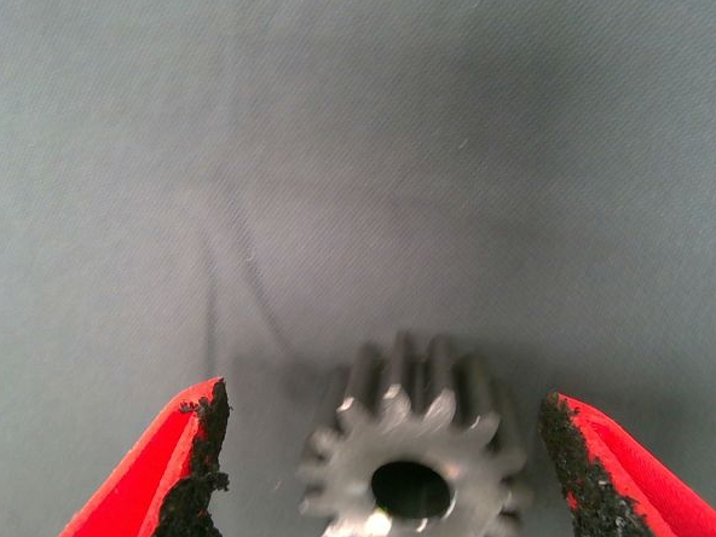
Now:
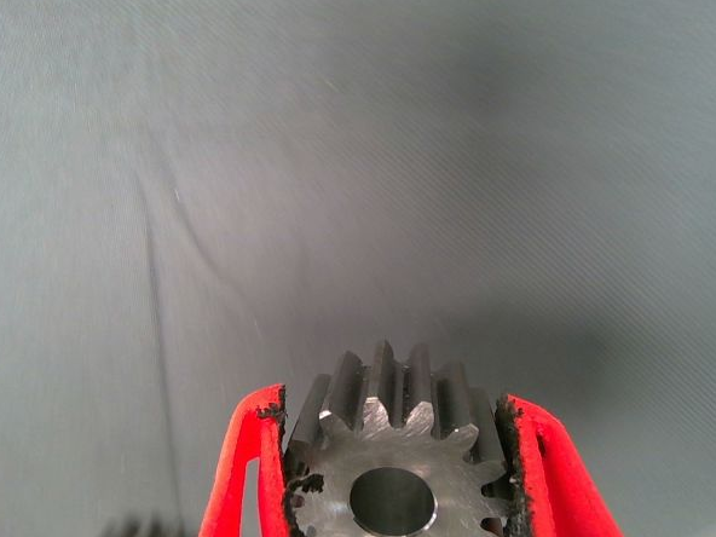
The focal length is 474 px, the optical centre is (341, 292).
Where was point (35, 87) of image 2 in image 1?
[95, 121]
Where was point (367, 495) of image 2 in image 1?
moved
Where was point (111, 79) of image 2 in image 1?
[188, 117]
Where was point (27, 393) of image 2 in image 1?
[47, 462]
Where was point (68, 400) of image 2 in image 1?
[94, 475]
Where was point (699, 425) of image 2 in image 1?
out of view
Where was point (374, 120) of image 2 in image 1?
[510, 190]
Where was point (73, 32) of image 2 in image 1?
[148, 60]
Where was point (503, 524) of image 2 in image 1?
on the gripper
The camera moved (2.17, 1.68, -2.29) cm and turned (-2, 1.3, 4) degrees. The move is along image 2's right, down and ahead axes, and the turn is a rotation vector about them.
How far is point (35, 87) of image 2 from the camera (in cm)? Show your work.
Same point in image 1: (95, 121)
Lens distortion: small
Corrected for the turn = (95, 121) rotated by (2, -1.3, -4) degrees = (66, 118)
Shift in x = 66 - 35 = 31 px
Pixels from centre = 66 - 341 = -275 px
Depth = (focal length * move right - pixels from centre * move ahead) / shift = (474 * 2.17 - (-275) * (-2.29)) / 31 = (1028.58 - 629.75) / 31 = 398.83 / 31 = 12.9 cm
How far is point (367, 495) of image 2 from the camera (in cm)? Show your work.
Same point in image 1: it moved, so can't triangulate
Depth: about 8.3 cm
